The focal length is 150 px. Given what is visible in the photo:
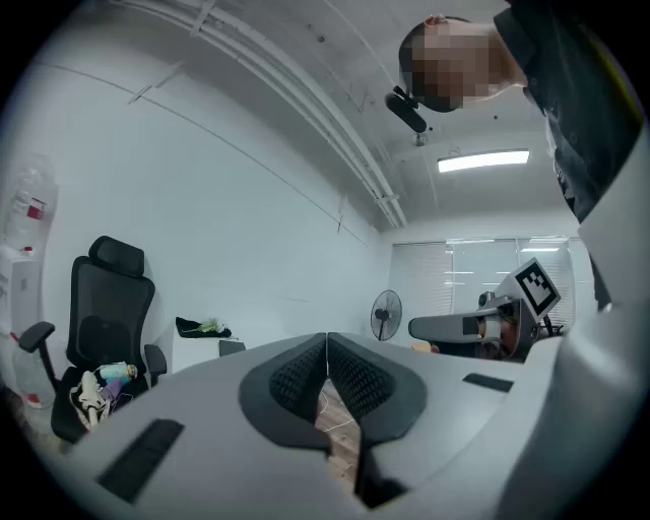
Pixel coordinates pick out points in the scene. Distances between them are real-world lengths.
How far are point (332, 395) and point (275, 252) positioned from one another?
5.772ft

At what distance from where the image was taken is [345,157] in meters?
1.533

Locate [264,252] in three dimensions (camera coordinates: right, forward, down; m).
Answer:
(-0.501, 1.232, -0.062)

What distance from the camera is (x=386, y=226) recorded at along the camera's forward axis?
2.939 meters

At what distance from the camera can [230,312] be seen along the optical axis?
1008 mm

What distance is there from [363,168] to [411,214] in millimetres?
1628

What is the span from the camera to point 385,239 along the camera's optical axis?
2.887 metres

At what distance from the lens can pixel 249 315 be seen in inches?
44.11

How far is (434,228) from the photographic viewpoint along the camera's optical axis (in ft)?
7.771

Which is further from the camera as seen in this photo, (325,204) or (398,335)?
(398,335)

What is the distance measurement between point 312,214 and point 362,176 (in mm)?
832

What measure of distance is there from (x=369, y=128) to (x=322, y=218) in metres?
1.598

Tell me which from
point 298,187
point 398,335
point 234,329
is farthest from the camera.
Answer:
point 398,335

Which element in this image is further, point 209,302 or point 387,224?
point 387,224

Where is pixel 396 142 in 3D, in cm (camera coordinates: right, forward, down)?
(112.5, 193.5, -183.9)

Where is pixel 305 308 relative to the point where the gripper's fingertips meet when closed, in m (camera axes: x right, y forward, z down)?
(-0.212, 1.448, 0.454)

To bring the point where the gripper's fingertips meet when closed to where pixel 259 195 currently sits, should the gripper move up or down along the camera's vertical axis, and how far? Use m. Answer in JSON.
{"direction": "up", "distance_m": 0.593}

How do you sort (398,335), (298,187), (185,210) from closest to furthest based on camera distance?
(185,210)
(298,187)
(398,335)

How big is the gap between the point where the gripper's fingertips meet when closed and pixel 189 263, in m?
1.136

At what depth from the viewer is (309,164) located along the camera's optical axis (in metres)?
1.589

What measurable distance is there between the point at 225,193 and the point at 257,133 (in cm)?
68.8

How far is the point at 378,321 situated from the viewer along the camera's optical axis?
2.230 metres

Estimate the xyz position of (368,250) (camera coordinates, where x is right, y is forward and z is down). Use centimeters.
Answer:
(74.9, 259.1, -16.4)

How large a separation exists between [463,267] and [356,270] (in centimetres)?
172.7

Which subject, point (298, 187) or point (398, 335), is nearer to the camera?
point (298, 187)

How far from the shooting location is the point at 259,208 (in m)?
1.183

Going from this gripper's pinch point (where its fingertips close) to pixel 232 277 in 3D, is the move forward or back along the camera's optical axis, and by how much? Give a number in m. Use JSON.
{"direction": "forward", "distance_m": 0.922}
